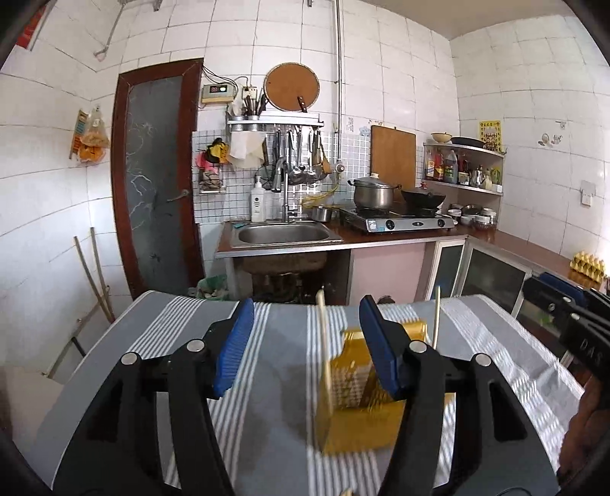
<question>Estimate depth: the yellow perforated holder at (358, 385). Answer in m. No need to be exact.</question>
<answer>0.3</answer>
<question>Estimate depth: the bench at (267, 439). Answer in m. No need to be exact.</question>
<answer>0.2</answer>
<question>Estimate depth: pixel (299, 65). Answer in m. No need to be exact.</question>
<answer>1.3</answer>
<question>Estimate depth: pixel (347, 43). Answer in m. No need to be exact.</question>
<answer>1.3</answer>
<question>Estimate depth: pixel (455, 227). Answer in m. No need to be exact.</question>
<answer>1.5</answer>
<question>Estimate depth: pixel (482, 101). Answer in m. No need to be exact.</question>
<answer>1.4</answer>
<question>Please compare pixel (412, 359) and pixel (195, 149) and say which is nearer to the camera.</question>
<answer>pixel (412, 359)</answer>
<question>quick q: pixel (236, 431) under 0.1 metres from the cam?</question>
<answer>No.</answer>
